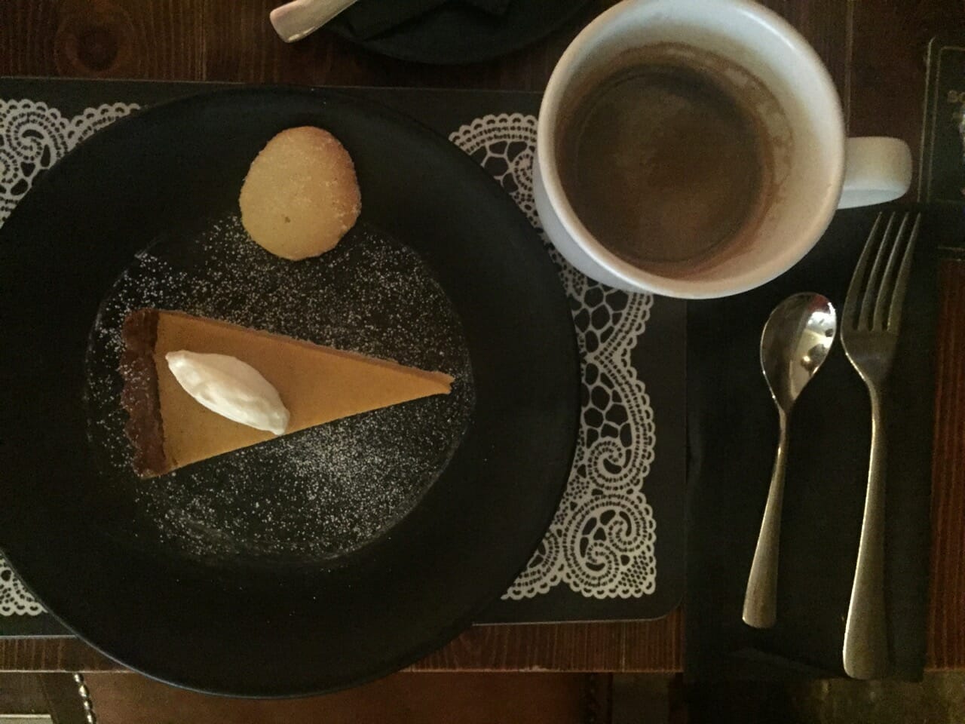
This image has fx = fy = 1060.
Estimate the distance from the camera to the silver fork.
16.5 inches

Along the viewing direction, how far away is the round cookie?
16.1 inches

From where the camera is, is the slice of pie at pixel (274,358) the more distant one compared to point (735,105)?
yes

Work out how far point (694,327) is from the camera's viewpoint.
16.8 inches

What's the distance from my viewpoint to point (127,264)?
16.2 inches

